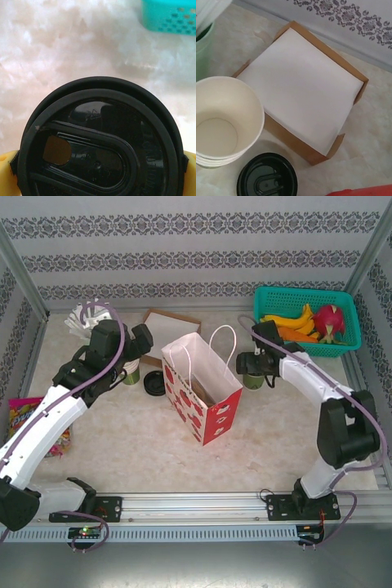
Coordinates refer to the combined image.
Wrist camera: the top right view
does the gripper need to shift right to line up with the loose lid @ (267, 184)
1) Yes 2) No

2) No

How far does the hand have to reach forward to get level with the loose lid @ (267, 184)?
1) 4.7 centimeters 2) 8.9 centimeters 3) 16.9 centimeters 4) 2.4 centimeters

3) 16.9 centimeters

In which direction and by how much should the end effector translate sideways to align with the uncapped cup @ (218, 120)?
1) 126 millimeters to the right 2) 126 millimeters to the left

2) 126 millimeters to the left

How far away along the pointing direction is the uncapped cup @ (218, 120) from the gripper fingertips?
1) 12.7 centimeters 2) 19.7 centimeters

2) 19.7 centimeters

